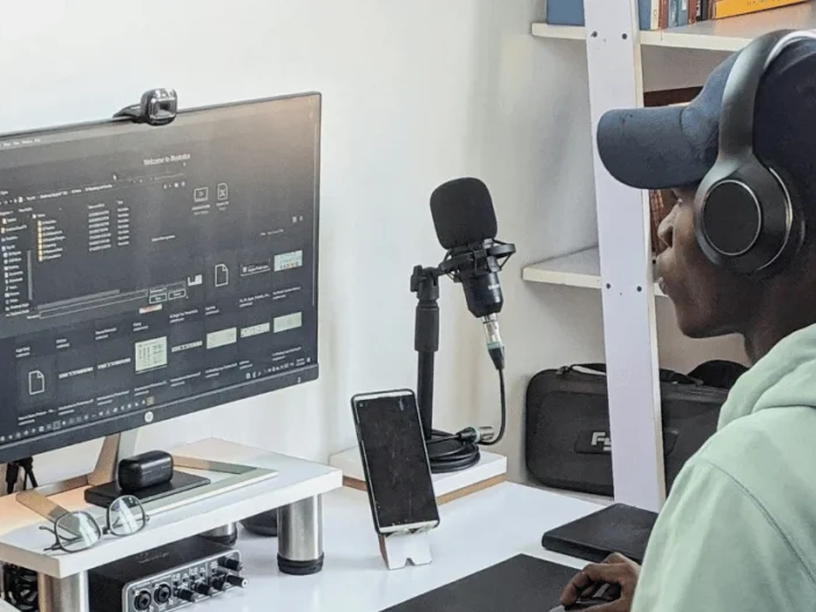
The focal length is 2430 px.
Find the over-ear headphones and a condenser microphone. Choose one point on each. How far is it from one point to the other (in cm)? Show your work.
Over-ear headphones: pixel (745, 181), depth ≈ 207.2 cm
Condenser microphone: pixel (474, 253), depth ≈ 310.8 cm
Difference across the image ≈ 19.7 cm
Depth difference = 310.8 - 207.2 = 103.6 cm
Total distance = √(difference across the image² + depth difference²) = √(19.7² + 103.6²) = 105.5 cm
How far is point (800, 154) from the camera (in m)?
2.074
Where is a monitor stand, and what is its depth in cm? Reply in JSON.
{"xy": [126, 444], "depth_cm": 287.5}
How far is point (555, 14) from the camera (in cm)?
358.1
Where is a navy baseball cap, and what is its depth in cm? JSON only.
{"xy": [796, 138], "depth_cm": 207.2}
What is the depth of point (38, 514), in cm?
274.0
